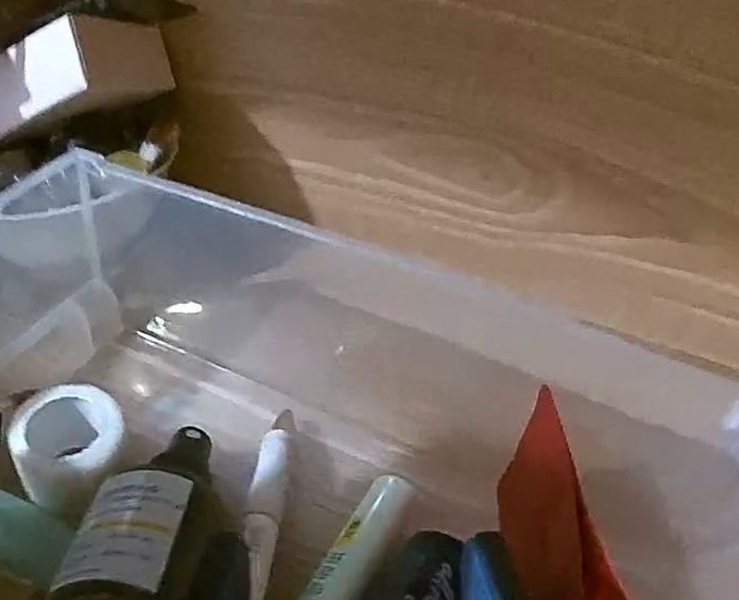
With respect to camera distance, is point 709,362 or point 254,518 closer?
point 254,518

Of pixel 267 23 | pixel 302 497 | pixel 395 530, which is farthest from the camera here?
pixel 267 23

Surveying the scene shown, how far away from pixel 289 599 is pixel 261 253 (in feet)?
0.356

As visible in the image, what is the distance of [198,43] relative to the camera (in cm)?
29.2

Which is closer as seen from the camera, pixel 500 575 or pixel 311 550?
pixel 500 575

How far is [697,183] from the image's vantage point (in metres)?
0.254

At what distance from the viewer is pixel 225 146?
0.318 meters

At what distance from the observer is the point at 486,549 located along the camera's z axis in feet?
0.357

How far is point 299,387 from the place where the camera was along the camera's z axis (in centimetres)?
24.2

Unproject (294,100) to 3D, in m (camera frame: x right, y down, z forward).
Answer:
(-0.033, -0.091, 0.295)

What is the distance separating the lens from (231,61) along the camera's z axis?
0.963 feet

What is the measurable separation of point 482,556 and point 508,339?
0.094 metres

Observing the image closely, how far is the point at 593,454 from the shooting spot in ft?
0.663

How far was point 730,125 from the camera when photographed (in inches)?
9.27

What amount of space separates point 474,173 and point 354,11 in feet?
0.284

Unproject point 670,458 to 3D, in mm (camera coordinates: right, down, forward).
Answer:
(94, 47, 191)

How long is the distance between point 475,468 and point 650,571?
72 mm

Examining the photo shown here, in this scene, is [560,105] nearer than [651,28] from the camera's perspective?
No

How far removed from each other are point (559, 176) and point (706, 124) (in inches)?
2.66

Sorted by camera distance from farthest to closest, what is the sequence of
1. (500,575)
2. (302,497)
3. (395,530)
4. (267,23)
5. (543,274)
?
(543,274) → (267,23) → (302,497) → (395,530) → (500,575)

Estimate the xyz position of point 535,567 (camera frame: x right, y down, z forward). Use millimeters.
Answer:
(45, 70, 165)

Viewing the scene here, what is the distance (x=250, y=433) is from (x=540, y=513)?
0.360 feet

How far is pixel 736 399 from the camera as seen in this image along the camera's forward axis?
0.566 ft
